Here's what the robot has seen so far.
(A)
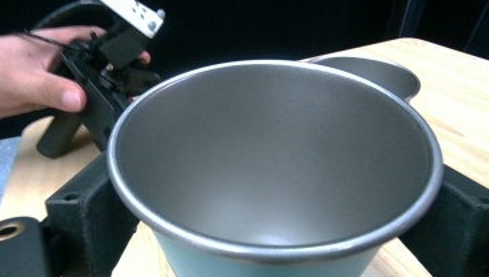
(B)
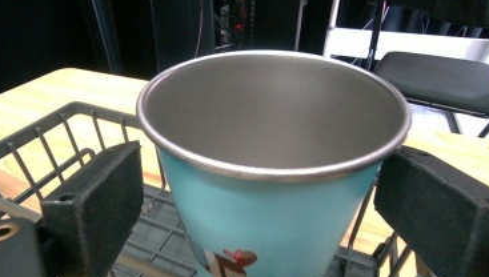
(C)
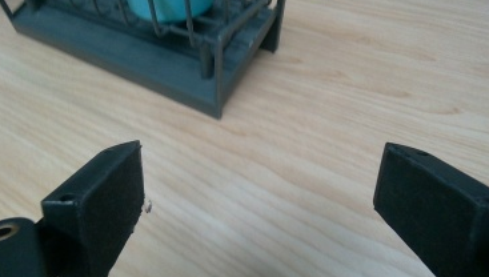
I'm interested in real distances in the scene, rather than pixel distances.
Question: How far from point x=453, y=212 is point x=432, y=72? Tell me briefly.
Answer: The estimated distance from point x=453, y=212 to point x=432, y=72 is 0.213 m.

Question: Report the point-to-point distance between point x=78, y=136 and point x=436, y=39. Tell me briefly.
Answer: The estimated distance from point x=436, y=39 to point x=78, y=136 is 0.309 m.

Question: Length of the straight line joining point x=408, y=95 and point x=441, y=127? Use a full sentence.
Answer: The real-world distance between point x=408, y=95 and point x=441, y=127 is approximately 0.034 m.

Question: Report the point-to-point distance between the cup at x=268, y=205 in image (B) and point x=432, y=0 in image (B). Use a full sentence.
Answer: The actual distance between the cup at x=268, y=205 in image (B) and point x=432, y=0 in image (B) is close to 0.891 m.

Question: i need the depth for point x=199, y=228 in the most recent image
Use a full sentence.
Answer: The depth of point x=199, y=228 in the most recent image is 0.148 m.

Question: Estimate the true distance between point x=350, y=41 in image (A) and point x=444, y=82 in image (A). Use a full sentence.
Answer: The real-world distance between point x=350, y=41 in image (A) and point x=444, y=82 in image (A) is approximately 1.051 m.

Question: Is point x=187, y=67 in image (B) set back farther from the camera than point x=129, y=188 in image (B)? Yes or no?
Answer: yes

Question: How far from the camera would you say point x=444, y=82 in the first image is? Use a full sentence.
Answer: Seen from the camera, point x=444, y=82 in the first image lies at a depth of 0.374 m.

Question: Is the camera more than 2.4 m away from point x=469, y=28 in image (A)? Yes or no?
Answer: no

